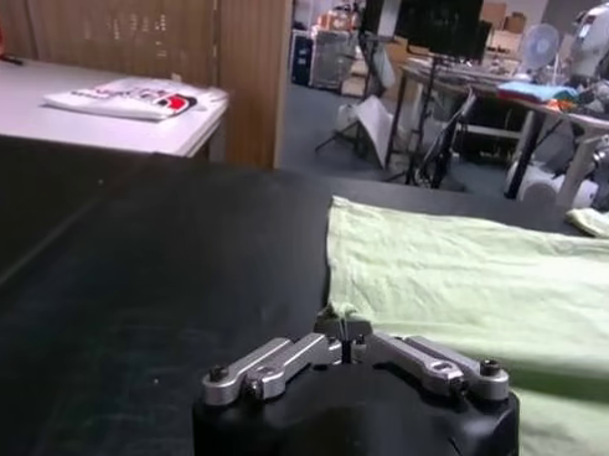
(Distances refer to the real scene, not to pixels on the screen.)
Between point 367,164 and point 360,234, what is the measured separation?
289.4cm

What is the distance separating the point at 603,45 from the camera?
232.0 centimetres

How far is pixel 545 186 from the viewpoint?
8.584 ft

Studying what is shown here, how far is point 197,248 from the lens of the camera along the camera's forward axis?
0.366 meters

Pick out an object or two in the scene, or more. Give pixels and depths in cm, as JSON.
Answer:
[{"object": "cloth", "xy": [511, 285], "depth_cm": 36.5}]

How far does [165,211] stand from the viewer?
1.381 feet

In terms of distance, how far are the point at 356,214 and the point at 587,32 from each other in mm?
2764

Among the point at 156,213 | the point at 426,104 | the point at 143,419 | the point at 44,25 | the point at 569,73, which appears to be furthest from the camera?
the point at 569,73

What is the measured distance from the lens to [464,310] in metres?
0.324

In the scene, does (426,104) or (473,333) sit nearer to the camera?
(473,333)

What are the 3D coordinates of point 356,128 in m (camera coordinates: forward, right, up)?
(3.730, 0.481, 0.916)

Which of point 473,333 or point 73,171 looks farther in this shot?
point 73,171

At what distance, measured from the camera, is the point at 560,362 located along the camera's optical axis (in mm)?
266

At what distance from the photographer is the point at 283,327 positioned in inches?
11.36

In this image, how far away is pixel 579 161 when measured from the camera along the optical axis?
1.605 meters

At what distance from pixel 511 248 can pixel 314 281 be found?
238 millimetres

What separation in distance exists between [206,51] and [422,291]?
1125 millimetres

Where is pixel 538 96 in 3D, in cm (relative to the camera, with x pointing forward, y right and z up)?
(165.1, 98.4, 55.4)
